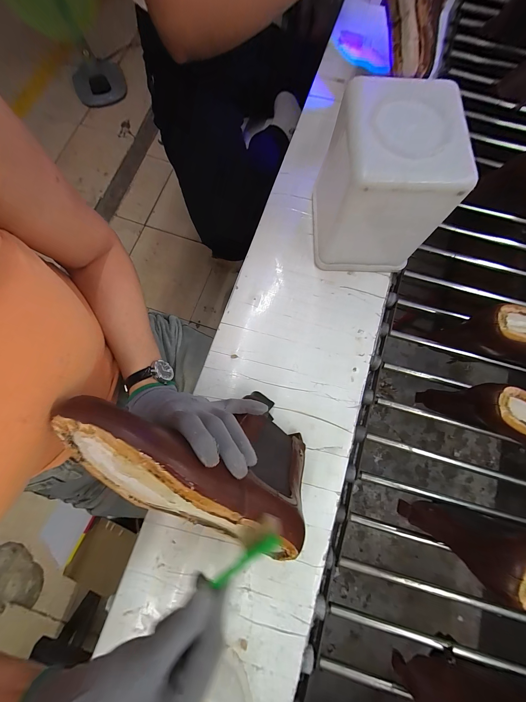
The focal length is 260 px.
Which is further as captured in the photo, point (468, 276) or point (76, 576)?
point (76, 576)

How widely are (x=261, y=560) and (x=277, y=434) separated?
6.47 inches

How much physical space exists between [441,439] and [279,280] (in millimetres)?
486

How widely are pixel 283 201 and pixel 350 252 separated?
16.1 centimetres

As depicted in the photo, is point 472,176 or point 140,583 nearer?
point 472,176

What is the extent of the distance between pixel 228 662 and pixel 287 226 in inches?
23.12

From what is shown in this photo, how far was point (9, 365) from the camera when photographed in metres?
0.163

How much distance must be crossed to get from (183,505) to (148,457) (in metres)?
0.053

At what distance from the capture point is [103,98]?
149.1 centimetres

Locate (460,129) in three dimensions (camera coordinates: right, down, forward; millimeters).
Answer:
(214, -241, 280)

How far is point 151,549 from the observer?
32.4cm

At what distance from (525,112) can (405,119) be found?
0.610m

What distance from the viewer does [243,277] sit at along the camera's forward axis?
15.94 inches

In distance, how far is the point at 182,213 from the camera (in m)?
1.302

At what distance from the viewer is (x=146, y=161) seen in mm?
1363

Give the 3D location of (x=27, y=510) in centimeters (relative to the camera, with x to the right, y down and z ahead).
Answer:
(-92.3, 62.5, 101.2)

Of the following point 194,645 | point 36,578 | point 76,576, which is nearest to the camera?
point 194,645

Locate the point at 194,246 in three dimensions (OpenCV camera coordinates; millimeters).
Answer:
(-352, -541, 1331)

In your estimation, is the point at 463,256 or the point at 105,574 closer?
the point at 463,256

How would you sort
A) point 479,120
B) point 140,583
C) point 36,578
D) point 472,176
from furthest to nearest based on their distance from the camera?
point 36,578 → point 479,120 → point 140,583 → point 472,176

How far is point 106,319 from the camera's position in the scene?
290 millimetres

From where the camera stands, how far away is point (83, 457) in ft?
0.651

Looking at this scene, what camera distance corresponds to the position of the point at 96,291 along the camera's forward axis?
28.1cm
